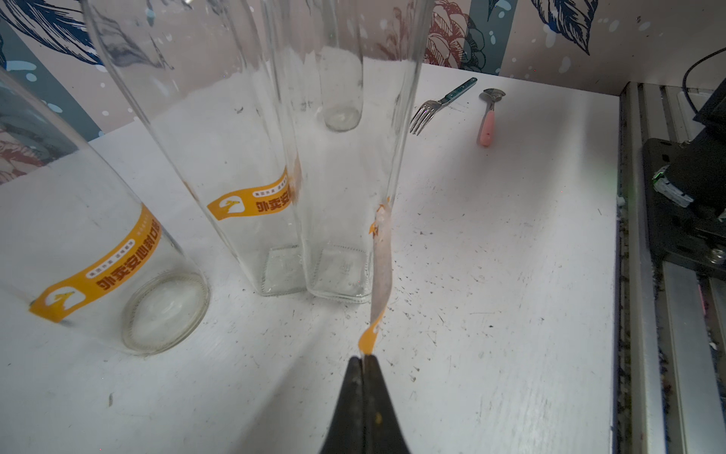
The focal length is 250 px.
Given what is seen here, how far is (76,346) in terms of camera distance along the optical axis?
207 millimetres

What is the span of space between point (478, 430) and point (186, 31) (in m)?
0.24

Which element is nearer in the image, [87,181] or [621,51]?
[87,181]

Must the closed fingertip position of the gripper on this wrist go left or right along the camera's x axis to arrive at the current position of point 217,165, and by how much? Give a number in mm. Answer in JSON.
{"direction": "left", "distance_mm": 71}

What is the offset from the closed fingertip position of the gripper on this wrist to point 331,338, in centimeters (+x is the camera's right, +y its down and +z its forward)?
(-2.3, 3.5, 10.5)

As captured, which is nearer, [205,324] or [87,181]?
[87,181]

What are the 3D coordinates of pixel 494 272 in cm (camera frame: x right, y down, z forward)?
(12.2, 4.3, 23.2)

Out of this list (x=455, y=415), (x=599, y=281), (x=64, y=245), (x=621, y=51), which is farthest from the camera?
(x=621, y=51)

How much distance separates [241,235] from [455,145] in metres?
0.31

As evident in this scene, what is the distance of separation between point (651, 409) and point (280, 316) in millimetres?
264

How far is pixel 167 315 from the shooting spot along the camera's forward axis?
7.78 inches

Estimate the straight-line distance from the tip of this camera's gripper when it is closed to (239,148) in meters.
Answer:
0.11

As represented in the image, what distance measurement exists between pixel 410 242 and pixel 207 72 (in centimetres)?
20.6

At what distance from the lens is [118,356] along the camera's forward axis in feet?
0.66

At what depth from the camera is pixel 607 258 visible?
23.8 centimetres

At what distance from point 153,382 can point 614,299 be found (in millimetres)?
370

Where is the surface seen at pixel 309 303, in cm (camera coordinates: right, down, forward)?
(-4.5, 6.6, 22.1)

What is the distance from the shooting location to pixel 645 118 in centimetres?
38.3

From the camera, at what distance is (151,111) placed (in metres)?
0.11

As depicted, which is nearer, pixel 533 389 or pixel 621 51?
pixel 533 389

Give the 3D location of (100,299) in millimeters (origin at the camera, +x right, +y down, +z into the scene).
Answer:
(-147, 41, 143)

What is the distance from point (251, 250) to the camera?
0.574 feet

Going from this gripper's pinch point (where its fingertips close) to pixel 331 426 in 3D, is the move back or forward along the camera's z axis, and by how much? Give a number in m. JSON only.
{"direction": "back", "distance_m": 0.030}

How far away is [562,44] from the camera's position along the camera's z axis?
477mm

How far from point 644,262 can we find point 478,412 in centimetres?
21.1

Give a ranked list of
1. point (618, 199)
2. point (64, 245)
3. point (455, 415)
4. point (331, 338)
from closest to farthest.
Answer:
point (64, 245)
point (455, 415)
point (331, 338)
point (618, 199)

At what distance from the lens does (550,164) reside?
327 mm
